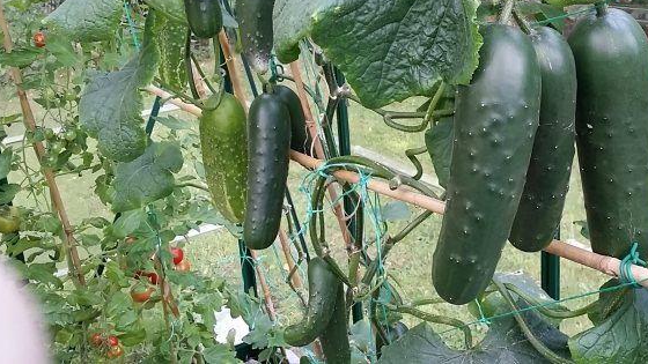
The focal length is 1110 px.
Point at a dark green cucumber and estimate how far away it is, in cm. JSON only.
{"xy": [487, 163], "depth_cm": 78.4}
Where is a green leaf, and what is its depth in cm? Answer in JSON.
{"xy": [118, 106], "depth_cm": 107.0}
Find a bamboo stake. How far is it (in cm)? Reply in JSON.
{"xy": [31, 119], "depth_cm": 144.6}
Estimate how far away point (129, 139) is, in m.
1.05
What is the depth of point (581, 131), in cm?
82.7
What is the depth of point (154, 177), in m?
1.19
